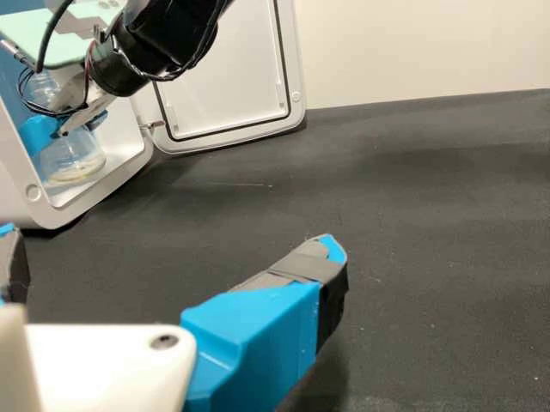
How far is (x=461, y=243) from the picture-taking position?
328mm

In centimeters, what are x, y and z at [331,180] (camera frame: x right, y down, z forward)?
(7.3, -3.3, 47.7)

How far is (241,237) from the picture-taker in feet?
1.284

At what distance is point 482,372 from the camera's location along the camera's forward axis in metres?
0.221

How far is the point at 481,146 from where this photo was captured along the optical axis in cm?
50.1

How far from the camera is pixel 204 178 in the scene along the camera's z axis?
0.552 metres

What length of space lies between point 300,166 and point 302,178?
0.041m

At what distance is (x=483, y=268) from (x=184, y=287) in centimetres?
24.1

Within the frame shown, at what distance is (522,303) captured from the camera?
0.261 m

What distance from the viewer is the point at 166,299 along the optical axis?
32.1 centimetres

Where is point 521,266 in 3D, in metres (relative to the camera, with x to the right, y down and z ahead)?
(0.187, 0.044, 0.293)

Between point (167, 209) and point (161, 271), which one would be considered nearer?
point (161, 271)

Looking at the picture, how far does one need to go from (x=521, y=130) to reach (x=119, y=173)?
1.847 ft

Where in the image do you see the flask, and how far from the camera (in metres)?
(73, 156), 0.601 metres

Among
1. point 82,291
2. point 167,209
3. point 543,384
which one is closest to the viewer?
point 543,384

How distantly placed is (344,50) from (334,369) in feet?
2.084

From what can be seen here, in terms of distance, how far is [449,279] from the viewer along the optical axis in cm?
29.2

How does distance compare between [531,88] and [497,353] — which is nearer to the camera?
[497,353]
